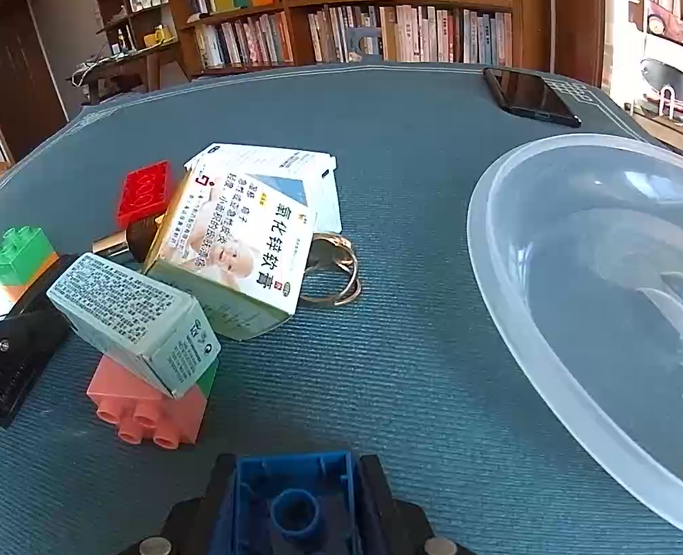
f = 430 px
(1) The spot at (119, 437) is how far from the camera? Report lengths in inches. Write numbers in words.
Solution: five inches
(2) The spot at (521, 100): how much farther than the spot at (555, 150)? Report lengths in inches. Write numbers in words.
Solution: six inches
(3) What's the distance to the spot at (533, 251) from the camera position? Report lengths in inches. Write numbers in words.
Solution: seven inches
